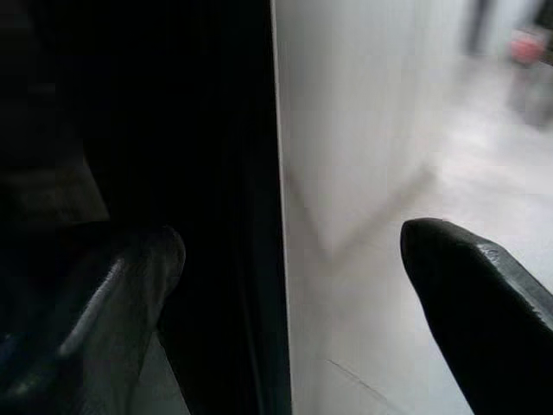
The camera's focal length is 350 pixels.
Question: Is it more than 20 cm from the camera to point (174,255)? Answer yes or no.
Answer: no

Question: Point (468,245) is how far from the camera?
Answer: The camera is separated from point (468,245) by 7.4 cm.

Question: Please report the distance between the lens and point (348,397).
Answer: From the lens, point (348,397) is about 80.2 cm away.

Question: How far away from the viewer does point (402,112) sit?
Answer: The z-distance from the camera to point (402,112) is 92.7 cm.

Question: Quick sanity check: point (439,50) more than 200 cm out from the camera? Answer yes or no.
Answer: no

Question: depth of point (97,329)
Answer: The z-distance from the camera to point (97,329) is 6.0 cm.

